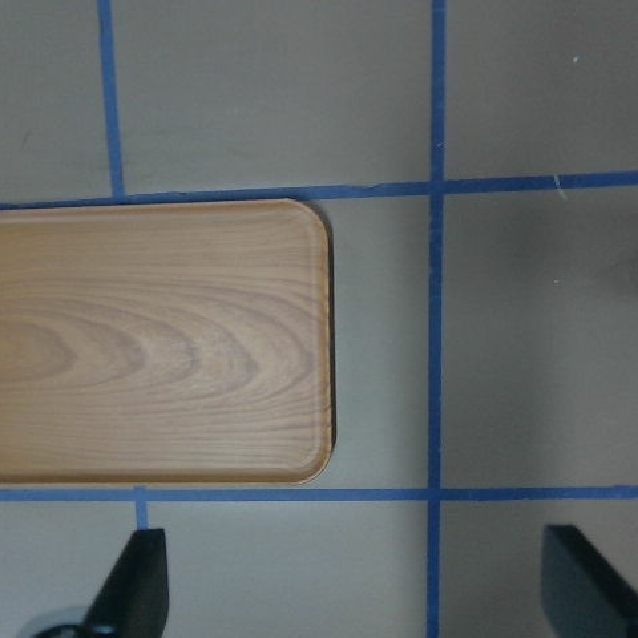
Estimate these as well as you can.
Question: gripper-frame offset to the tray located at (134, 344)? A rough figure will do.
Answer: left by 6 inches; up by 0 inches; forward by 13 inches

